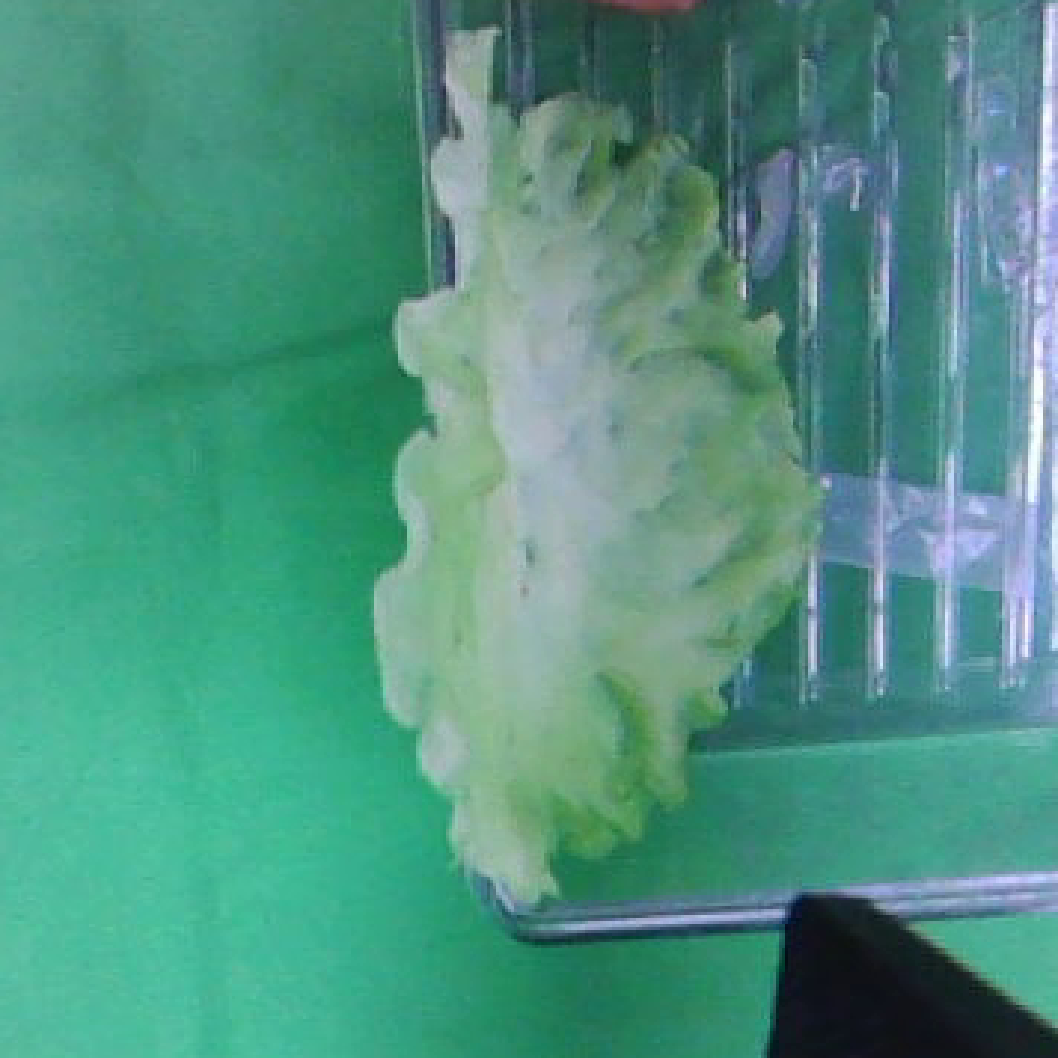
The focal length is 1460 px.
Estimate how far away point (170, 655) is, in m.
0.253
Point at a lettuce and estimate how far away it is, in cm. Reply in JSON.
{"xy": [595, 542], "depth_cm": 22.7}
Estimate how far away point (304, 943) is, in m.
0.267
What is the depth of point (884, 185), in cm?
23.0
